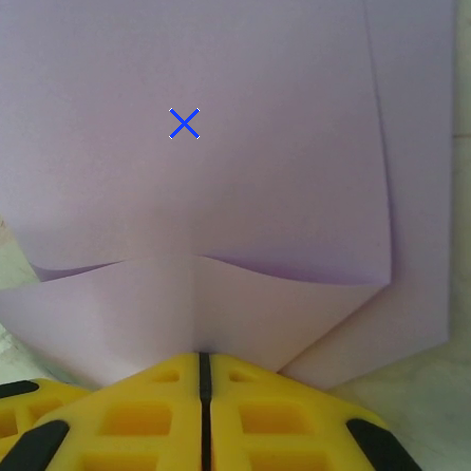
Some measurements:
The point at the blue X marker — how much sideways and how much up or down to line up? 0.4 centimetres to the left and 5.7 centimetres up
